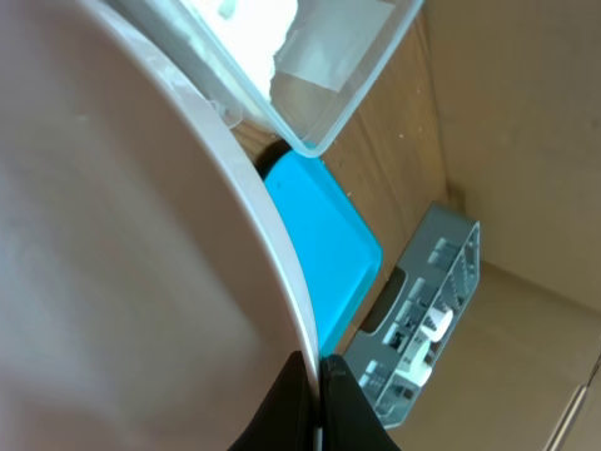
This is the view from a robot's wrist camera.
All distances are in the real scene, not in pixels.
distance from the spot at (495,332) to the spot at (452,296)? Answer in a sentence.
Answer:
As the crow flies, the spot at (495,332) to the spot at (452,296) is 25.7 cm.
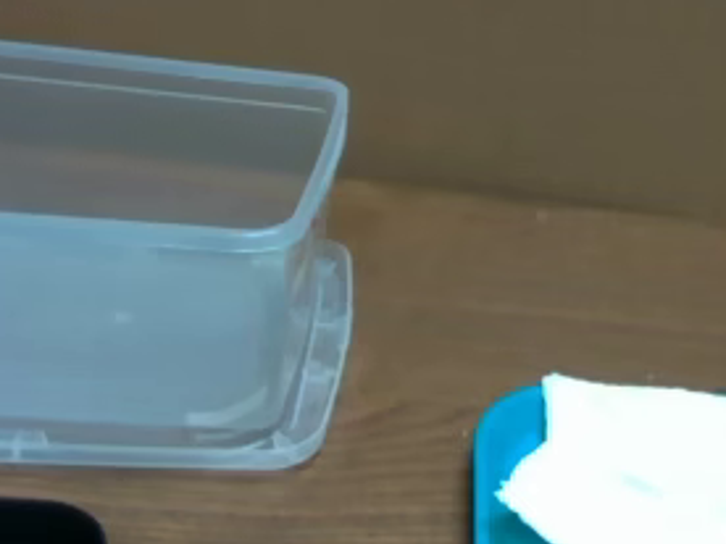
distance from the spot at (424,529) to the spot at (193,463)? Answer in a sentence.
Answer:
As the crow flies, the spot at (424,529) to the spot at (193,463) is 9.6 cm.
